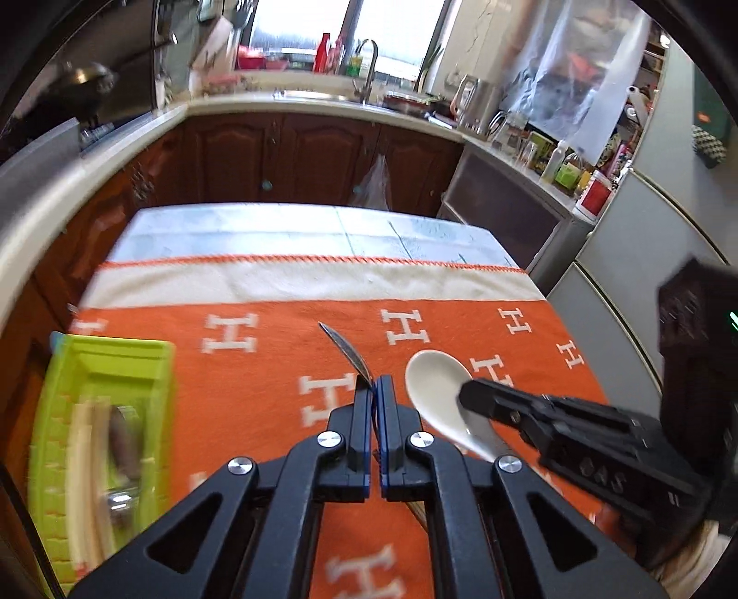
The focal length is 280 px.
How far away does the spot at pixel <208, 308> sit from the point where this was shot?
Approximately 25 centimeters.

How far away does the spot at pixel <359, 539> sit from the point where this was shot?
I'd estimate 15 centimeters.

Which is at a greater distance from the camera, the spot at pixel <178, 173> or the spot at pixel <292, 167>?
the spot at pixel <292, 167>

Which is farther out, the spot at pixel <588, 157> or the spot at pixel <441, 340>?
The spot at pixel <588, 157> is more distant.

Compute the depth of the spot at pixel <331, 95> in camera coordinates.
111 centimeters or so.

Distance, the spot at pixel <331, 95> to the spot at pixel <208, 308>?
The distance is about 139 centimeters.

